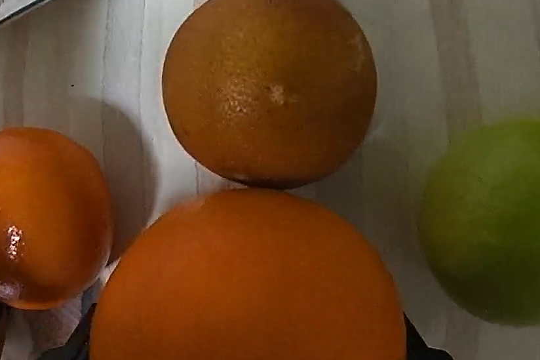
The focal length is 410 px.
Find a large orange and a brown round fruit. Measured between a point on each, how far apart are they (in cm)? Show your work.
Large orange: at (248, 341), depth: about 7.4 cm
Brown round fruit: at (270, 78), depth: about 8.3 cm
Gap in the image plane: about 5.3 cm
Depth gap = 8.3 - 7.4 = 0.9 cm
Distance = sqrt(gap in the image plane^2 + depth gap^2) = sqrt(5.3^2 + 0.9^2) = 5.4 cm
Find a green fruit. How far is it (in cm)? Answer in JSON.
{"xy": [525, 217], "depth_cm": 7.8}
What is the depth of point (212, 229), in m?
0.088
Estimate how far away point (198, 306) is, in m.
0.077
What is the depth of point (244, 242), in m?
0.084
